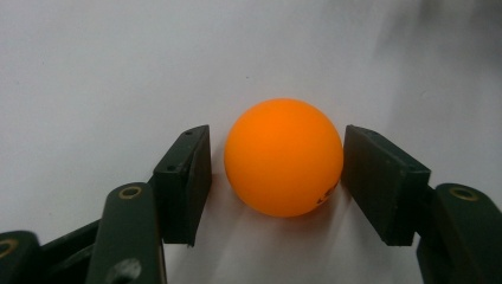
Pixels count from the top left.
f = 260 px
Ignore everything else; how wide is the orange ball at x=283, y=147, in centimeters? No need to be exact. 4cm
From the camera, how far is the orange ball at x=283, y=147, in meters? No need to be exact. 0.07m
